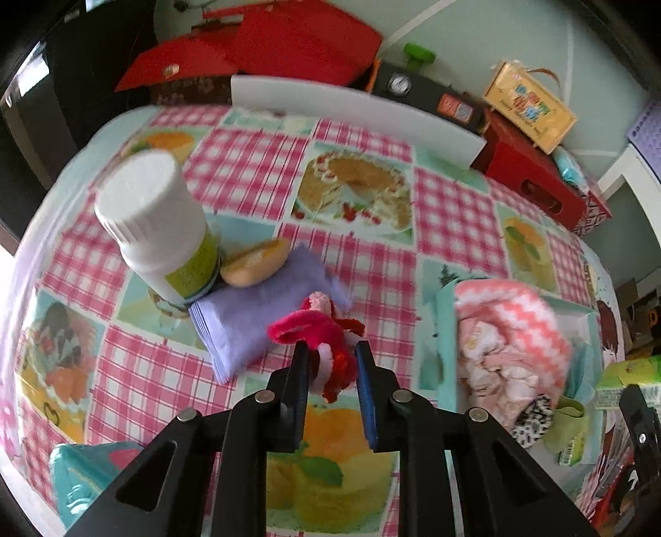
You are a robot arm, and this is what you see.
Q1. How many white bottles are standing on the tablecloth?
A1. There is one white bottle on the tablecloth.

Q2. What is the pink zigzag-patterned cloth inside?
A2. It is inside a light teal bin on the right side of the table.

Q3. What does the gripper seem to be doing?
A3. It seems to be picking up or placing a small red and pink toy-like item on the table.

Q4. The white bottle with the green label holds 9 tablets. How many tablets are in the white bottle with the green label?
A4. The white bottle holds 9 tablets.

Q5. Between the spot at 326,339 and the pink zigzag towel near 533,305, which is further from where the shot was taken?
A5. the pink zigzag towel near 533,305

